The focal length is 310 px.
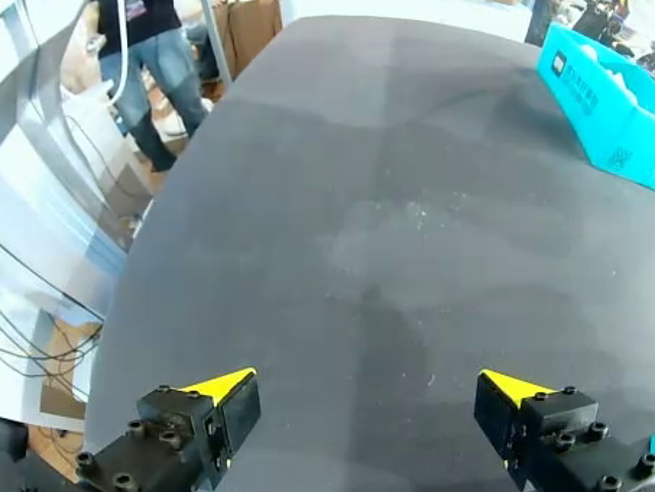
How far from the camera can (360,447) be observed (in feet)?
0.672

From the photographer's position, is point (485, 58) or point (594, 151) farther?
point (485, 58)

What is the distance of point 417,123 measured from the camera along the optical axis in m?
0.397

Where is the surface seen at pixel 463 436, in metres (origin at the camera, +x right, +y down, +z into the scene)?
(0.108, 0.158, 0.197)

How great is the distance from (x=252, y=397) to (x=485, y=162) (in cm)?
37.9

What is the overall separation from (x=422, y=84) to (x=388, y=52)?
152 millimetres

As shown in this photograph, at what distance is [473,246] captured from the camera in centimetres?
28.8

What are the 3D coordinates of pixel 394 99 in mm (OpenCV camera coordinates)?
(98, -234, 435)

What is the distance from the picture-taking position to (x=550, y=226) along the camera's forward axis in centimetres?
29.1

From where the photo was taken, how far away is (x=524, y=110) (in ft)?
1.361

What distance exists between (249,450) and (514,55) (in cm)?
91.8

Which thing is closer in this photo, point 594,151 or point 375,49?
point 594,151

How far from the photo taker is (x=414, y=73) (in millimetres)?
483

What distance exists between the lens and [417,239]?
298 millimetres

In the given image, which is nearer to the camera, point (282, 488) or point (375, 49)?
point (282, 488)

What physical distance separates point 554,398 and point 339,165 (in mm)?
337

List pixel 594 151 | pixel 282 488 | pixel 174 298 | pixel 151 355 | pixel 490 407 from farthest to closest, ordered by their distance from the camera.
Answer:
pixel 594 151, pixel 174 298, pixel 151 355, pixel 282 488, pixel 490 407

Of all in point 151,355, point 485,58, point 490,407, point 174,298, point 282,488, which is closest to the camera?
point 490,407

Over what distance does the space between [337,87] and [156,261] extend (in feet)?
1.252

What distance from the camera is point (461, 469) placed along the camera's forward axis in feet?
0.596

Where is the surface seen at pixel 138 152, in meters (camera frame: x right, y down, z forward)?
(-1.190, -0.585, 1.562)

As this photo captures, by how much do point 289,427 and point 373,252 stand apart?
18.1 centimetres

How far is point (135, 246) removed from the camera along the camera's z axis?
1.094ft
